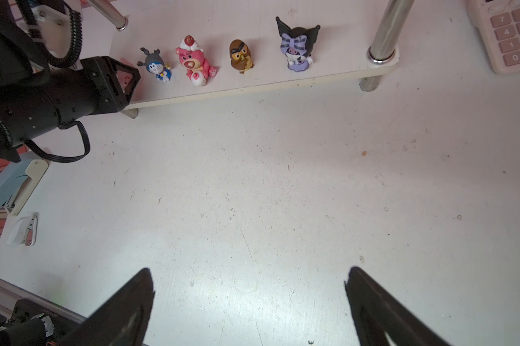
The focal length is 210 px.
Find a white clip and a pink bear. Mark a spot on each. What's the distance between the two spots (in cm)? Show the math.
White clip: pixel (23, 231), depth ≈ 45.1 cm
Pink bear: pixel (195, 61), depth ≈ 30.5 cm
Offset in the image plane ≈ 50.0 cm
Depth offset = 45.1 − 30.5 = 14.6 cm
Straight-line distance = √(offset in the image plane² + depth offset²) = √(50.0² + 14.6²) = 52.1 cm
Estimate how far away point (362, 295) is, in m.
0.08
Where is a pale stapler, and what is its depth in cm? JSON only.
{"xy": [9, 185], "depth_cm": 46.8}
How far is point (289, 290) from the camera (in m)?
0.29
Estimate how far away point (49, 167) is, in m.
0.51
